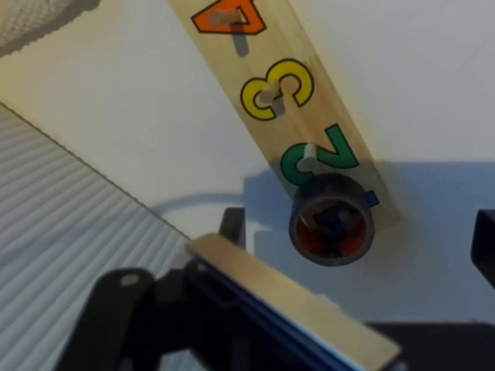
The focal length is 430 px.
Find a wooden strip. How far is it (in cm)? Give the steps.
Pixel: (256, 48)
Edges: (236, 110), (319, 58)
Apparent size = √((319 − 236)² + (110 − 58)²) = 98 px
Physical size ≈ 5.3 cm
Distance from the camera = focal length × physical size ÷ apparent size = 430 × 5.3 ÷ 98 = 23.3 cm
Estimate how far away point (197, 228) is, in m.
0.282
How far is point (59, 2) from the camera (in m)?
0.222
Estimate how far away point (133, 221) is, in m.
0.257
